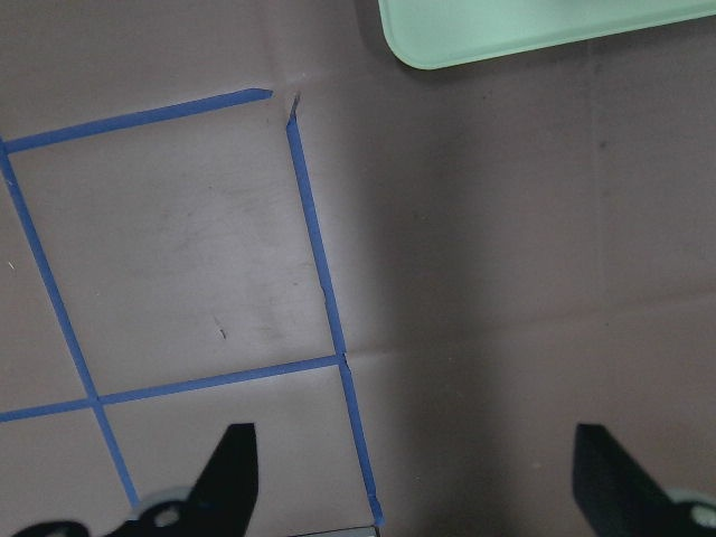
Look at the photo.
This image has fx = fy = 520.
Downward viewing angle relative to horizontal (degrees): 73
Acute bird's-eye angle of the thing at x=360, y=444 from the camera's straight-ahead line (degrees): 14
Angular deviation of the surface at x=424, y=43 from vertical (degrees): 89
